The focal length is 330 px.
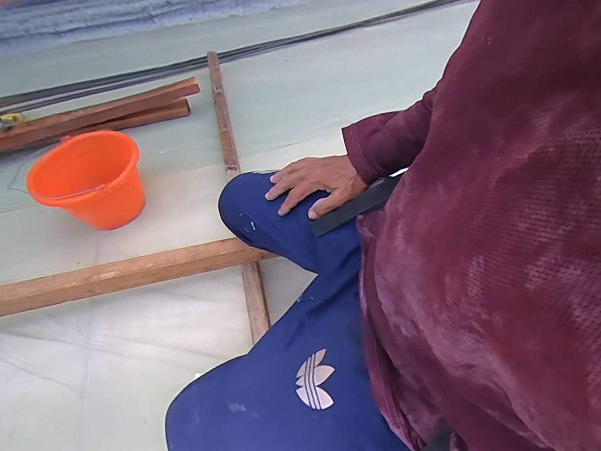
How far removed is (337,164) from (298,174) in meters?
0.063

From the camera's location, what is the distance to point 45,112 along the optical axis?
118.6cm

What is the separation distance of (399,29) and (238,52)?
691mm

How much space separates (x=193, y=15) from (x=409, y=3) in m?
1.093

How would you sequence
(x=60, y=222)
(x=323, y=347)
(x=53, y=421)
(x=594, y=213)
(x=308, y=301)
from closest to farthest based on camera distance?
1. (x=594, y=213)
2. (x=323, y=347)
3. (x=308, y=301)
4. (x=53, y=421)
5. (x=60, y=222)

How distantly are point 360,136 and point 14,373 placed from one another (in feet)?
2.538

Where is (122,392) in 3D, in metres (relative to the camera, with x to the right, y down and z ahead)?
(-0.333, 0.312, 0.625)

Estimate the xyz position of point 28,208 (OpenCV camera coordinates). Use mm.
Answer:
(-712, -45, 874)

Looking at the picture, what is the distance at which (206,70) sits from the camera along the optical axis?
1.263m

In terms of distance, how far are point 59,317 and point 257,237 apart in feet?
1.606

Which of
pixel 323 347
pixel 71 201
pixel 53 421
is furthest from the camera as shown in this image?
pixel 71 201

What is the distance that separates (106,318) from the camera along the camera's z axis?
70.0cm

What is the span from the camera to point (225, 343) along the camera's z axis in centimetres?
66.4

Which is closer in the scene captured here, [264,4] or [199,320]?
[199,320]

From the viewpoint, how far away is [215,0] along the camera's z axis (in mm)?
1628

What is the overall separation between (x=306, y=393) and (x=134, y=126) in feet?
3.361

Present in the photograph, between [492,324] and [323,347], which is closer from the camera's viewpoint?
[492,324]

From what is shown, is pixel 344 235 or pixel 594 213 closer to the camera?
pixel 594 213

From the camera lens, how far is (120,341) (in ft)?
2.203

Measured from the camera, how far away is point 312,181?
498mm

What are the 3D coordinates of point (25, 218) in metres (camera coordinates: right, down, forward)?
(-0.716, -0.019, 0.868)

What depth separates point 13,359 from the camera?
25.72 inches

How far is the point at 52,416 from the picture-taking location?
604 millimetres
